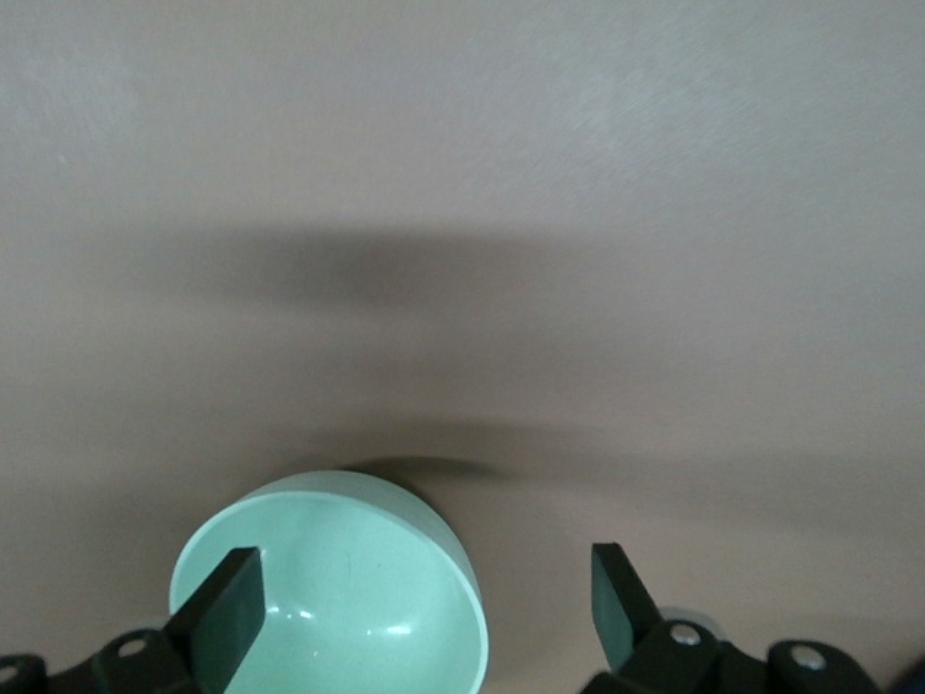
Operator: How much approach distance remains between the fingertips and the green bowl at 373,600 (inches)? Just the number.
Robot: 4.1
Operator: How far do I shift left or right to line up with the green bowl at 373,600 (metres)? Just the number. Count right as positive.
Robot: -0.034
